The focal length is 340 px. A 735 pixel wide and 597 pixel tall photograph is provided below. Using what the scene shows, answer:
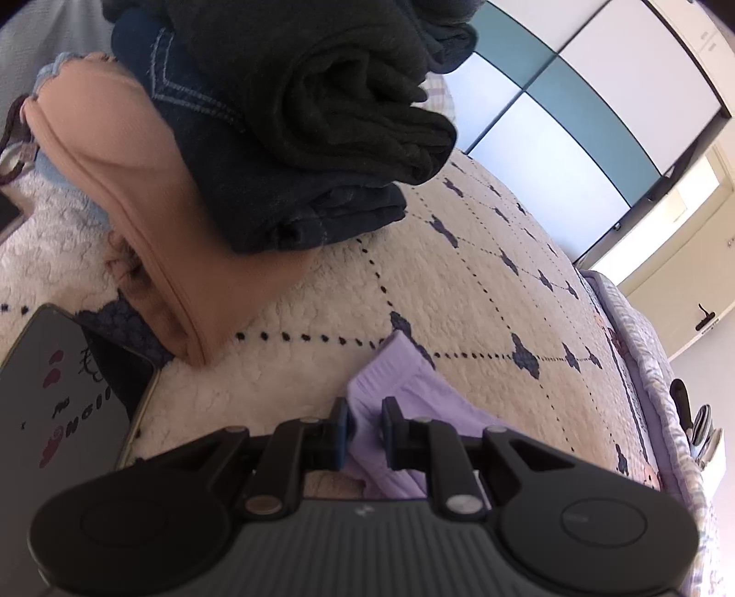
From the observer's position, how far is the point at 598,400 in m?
0.51

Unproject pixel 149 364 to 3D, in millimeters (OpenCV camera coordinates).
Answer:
(-100, 19, 138)

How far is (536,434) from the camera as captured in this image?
1.009 feet

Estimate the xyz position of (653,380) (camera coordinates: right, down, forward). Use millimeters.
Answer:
(831, 165, 715)

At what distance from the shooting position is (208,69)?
91 mm

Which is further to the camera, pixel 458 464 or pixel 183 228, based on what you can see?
pixel 183 228

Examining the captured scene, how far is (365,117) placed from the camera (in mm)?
148

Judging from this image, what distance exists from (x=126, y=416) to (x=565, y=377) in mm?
531

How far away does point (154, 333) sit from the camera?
0.16 meters

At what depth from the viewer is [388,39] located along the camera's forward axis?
0.09 metres

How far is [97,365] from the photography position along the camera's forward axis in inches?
4.82

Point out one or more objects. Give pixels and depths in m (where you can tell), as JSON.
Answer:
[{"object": "phone", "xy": [60, 395]}, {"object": "tan garment", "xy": [152, 221], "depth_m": 0.125}, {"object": "wardrobe", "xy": [574, 120], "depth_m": 1.272}, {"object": "lilac cloth", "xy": [404, 395]}]

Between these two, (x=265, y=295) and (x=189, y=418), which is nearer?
(x=189, y=418)

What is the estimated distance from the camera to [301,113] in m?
0.10

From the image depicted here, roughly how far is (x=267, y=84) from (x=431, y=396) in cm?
18.3

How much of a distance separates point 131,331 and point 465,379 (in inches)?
10.42

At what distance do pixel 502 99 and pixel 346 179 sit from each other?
5.710 ft

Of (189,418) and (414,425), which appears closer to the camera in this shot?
(414,425)
